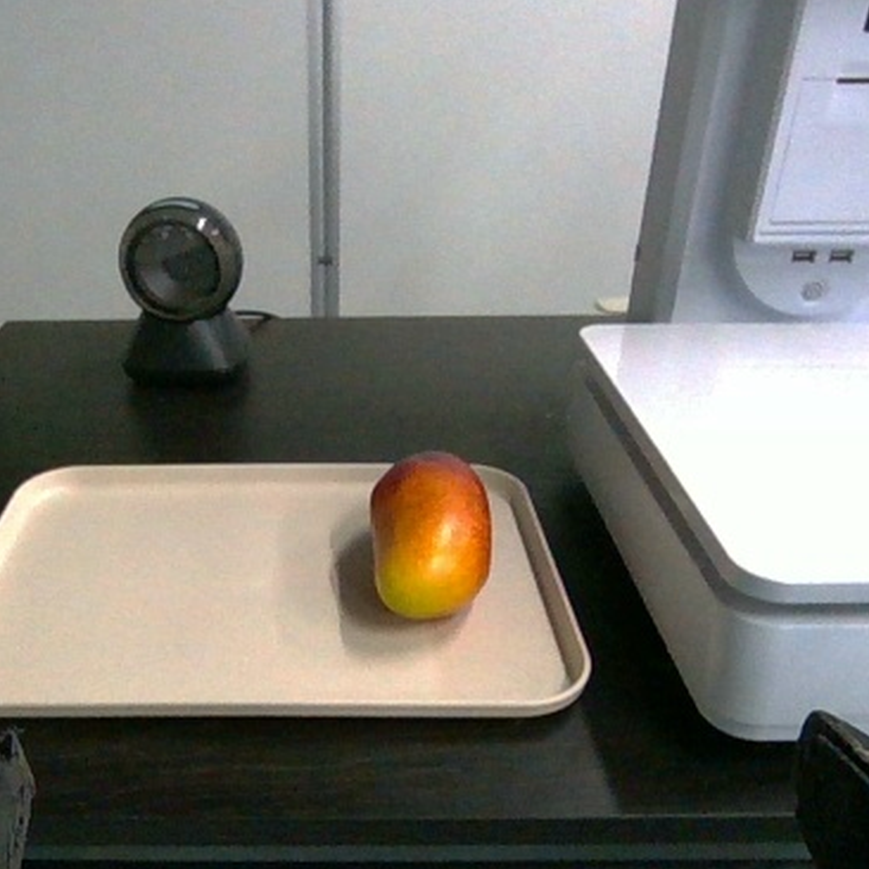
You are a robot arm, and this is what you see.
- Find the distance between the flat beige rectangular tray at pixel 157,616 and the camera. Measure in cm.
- 47.5 centimeters
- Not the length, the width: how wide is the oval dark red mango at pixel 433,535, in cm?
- 5.7 centimeters
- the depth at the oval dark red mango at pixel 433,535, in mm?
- 446 millimeters
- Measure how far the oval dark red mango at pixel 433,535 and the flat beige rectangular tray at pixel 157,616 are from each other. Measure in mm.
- 143 millimeters
